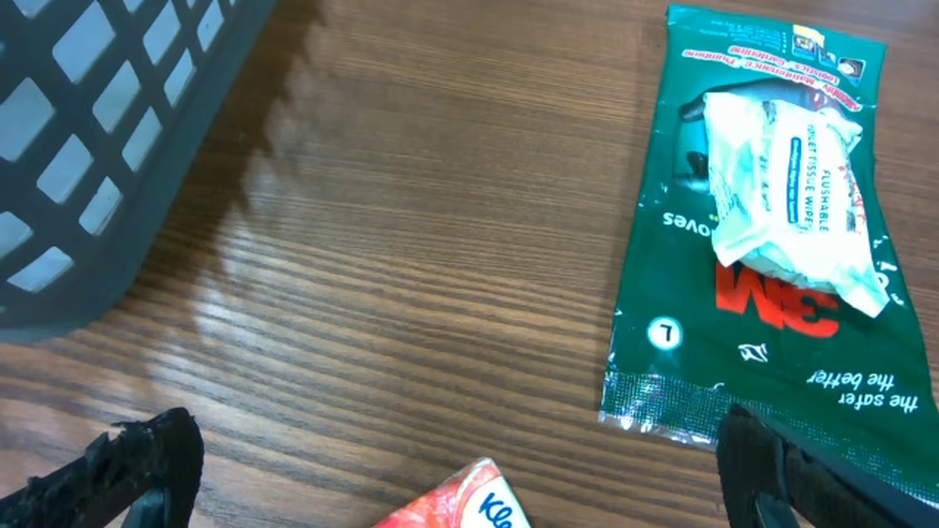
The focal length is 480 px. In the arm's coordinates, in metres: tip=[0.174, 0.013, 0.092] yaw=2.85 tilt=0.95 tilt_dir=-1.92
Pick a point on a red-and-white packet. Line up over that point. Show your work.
Red-and-white packet: pixel (471, 503)
Going straight down, the gripper lands at: (443, 475)
Offset right in the picture ~ 0.009 m
Offset up in the picture ~ -0.011 m
Picture right, in the arm's axes = (cos(yaw), sin(yaw)) = (cos(2.85), sin(2.85)) = (-0.958, 0.287)
Picture up, in the arm's axes = (-sin(yaw), cos(yaw)) = (-0.287, -0.958)
Move = offset right * picture right + offset up * picture up = 0.009 * (-0.958, 0.287) + (-0.011) * (-0.287, -0.958) = (-0.005, 0.013) m
Target = tip + move = (0.174, 0.013) + (-0.005, 0.013) = (0.169, 0.026) m
Length of the move = sqrt((-0.005)**2 + 0.013**2) = 0.014 m
Lined up before moving (within 0.02 m)? 0.014 < 0.02, so yes
